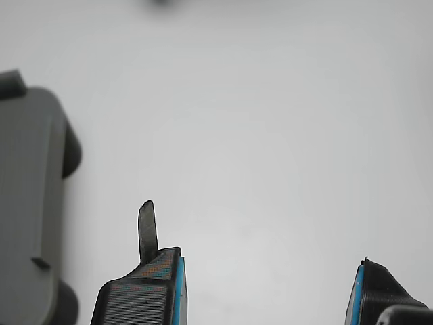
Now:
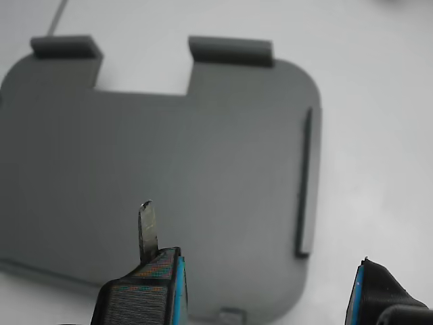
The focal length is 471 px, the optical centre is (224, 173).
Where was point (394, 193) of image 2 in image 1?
[160, 201]
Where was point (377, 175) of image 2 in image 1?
[140, 188]
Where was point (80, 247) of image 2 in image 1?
out of view
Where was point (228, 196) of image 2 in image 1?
out of view
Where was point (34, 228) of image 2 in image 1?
out of view
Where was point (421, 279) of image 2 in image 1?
[205, 283]
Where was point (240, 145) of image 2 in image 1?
out of view
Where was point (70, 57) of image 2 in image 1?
out of view
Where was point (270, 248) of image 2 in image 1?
[19, 260]
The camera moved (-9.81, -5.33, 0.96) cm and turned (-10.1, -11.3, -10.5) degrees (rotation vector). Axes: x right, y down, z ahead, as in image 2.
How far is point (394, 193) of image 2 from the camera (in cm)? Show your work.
In image 1: (160, 201)
Lens distortion: too large to triangulate
Depth by eye ~ 30.8 cm
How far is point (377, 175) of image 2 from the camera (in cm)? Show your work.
In image 1: (140, 188)
Lens distortion: too large to triangulate
Depth by eye ~ 31.4 cm
